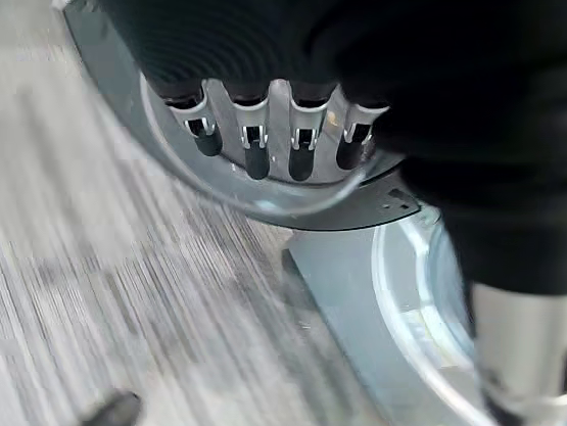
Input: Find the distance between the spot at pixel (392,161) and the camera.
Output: Roughly 33.4 cm.
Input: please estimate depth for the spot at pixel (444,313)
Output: Roughly 43.2 cm.
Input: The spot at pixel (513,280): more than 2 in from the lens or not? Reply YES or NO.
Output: YES.
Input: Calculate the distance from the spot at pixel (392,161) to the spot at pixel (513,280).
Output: Roughly 28.0 cm.
